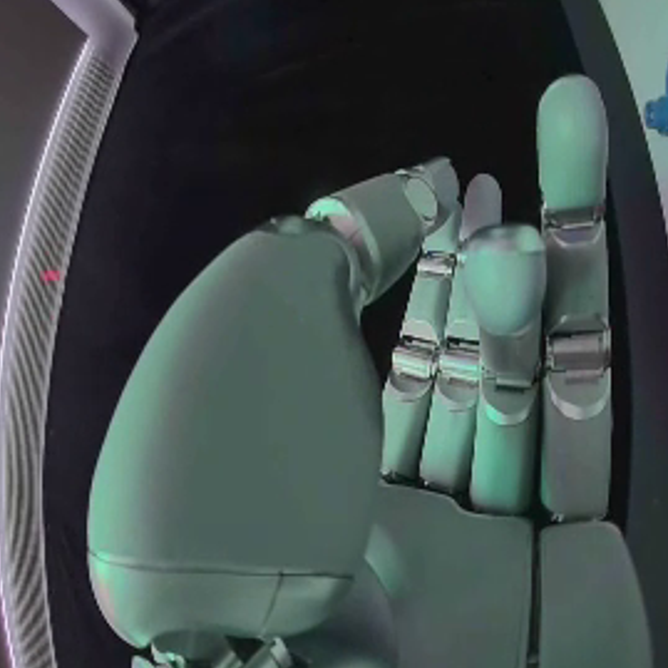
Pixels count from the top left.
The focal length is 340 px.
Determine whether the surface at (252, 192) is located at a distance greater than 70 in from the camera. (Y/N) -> N
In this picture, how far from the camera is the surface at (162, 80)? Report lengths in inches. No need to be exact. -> I'd say 46 in.
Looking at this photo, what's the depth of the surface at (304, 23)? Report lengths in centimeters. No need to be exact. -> Somewhere near 79 cm.
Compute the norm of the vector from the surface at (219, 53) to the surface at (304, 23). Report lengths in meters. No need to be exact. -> The distance is about 0.38 m.
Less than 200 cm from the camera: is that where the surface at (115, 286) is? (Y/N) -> Y
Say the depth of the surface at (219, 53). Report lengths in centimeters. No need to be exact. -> About 98 cm.
